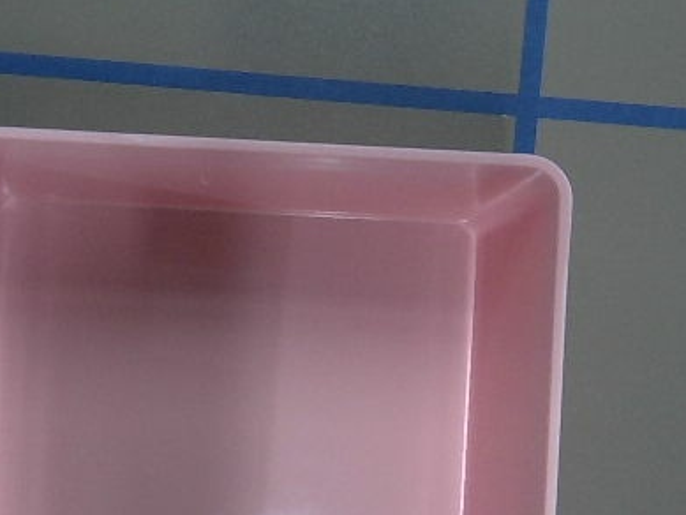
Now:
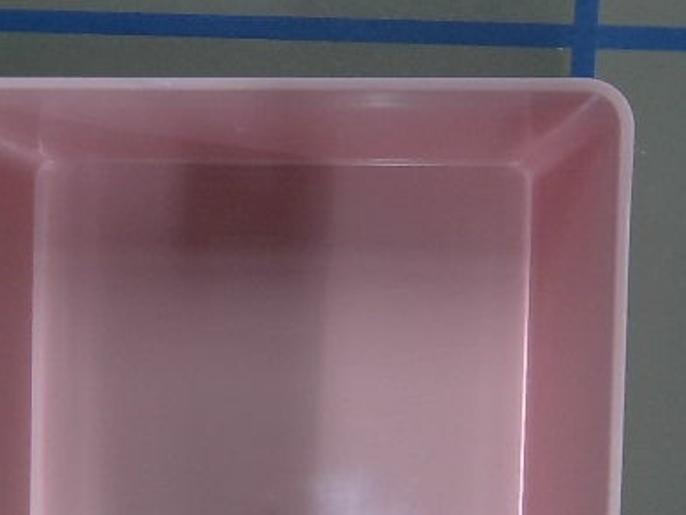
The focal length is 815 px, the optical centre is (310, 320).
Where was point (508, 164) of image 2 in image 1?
[454, 223]
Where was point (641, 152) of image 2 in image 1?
[576, 215]
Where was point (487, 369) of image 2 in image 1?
[429, 414]
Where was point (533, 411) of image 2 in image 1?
[471, 456]
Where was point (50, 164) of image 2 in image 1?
[12, 203]
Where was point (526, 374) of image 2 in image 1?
[465, 421]
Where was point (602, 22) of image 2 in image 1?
[544, 93]
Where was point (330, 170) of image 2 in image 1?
[286, 219]
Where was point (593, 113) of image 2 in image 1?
[535, 187]
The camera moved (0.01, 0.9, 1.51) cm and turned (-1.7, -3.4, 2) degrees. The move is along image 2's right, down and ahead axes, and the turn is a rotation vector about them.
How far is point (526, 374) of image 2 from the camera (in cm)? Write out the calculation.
Same point in image 1: (465, 421)
Lens distortion: small
Corrected for the turn = (465, 421) rotated by (1.7, 3.4, -2) degrees = (518, 391)
Disparity in y = 391 - 374 = 17 px
Pixels from centre = 391 - 320 = 71 px
Depth = (focal length · move down - pixels from centre · move ahead) / disparity = (815 · 0.9 - 71 · 1.51) / 17 = (733.5 - 107.21) / 17 = 626.29 / 17 = 36.8 cm
